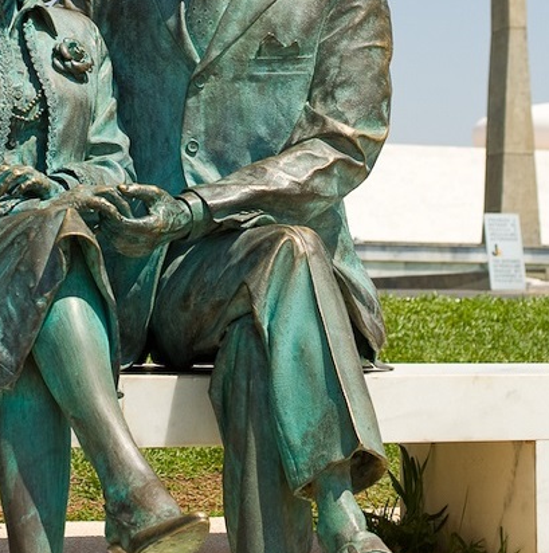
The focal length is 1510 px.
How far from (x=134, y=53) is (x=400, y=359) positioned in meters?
3.62

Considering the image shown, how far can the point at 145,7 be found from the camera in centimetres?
347

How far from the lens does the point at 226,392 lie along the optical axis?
297cm

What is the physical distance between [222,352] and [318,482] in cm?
34

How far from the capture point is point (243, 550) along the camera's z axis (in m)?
2.87

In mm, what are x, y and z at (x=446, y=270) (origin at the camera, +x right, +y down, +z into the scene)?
(1475, -52, 12966)

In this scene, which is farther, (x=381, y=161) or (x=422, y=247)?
(x=381, y=161)

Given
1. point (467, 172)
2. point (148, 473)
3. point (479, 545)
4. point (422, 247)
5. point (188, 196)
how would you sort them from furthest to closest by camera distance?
point (467, 172) → point (422, 247) → point (479, 545) → point (188, 196) → point (148, 473)

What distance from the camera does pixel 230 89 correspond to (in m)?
3.38

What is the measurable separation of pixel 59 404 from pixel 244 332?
1.36 feet

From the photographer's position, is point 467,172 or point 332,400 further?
point 467,172

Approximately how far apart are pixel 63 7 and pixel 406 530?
1628mm

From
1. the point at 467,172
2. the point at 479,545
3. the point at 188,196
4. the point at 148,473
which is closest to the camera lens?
the point at 148,473

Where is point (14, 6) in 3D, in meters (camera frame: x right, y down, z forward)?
(-0.56, -0.59, 3.24)

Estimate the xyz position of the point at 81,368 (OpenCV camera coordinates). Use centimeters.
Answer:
(-35, 16, 269)

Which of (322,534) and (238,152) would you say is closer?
(322,534)

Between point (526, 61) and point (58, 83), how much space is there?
12.4m

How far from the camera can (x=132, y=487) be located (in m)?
2.59

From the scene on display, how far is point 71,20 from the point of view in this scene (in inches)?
131

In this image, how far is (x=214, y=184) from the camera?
3138mm

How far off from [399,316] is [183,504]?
2.99 m

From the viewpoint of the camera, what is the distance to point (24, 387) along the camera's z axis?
109 inches

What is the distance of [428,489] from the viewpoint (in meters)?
4.11
